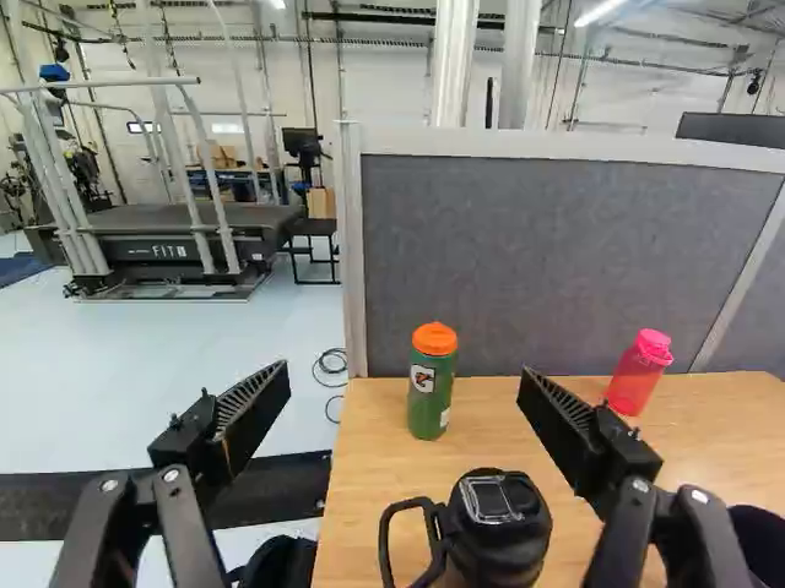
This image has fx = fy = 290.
Prompt: How much jaw opening does the green bottle at (429, 391) require?
Response: 6.7 cm

Prompt: which one is more distant the black flask at (491, 527) or the tabletop at (367, 515)
Response: the tabletop

Prompt: How far away from the viewer does the green bottle at (429, 391) sit?
Response: 45.6 cm

